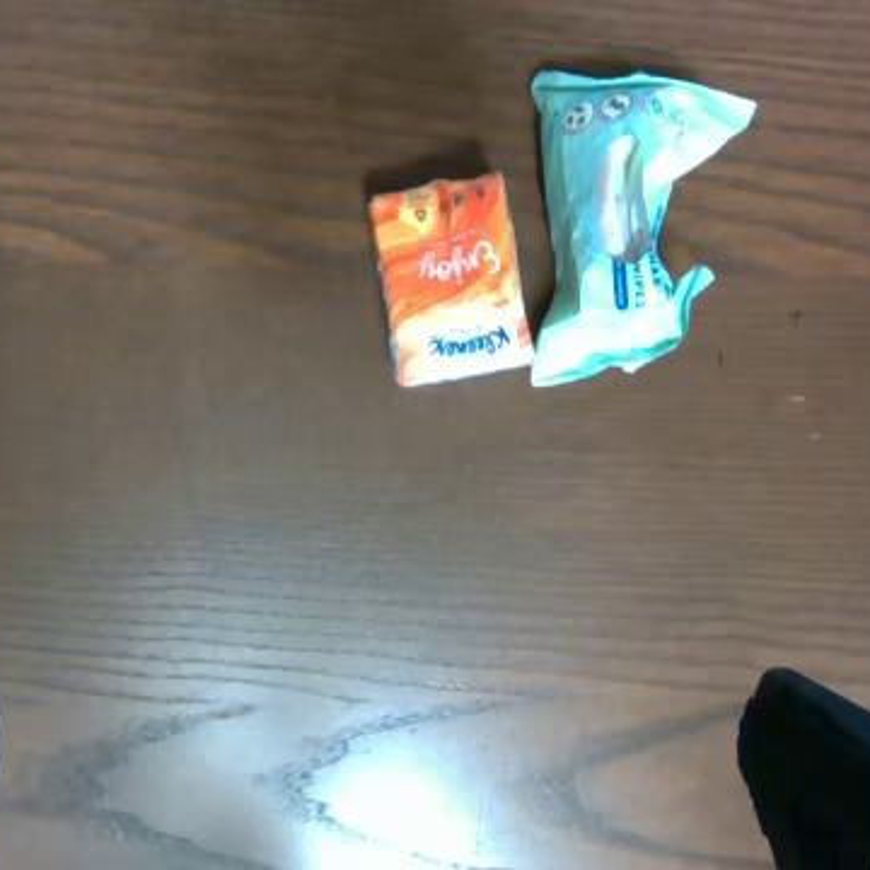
### How far is the orange packet from me, looking through this camera?
29.1 centimeters

### How far is the teal wrapper from me, looking through this camera?
28.6 centimeters

### Shift needed to aim at the teal wrapper, excluding any forward motion?
9.3 centimeters right, 1.6 centimeters up

### sideways offset the orange packet vs gripper
3.0 centimeters right

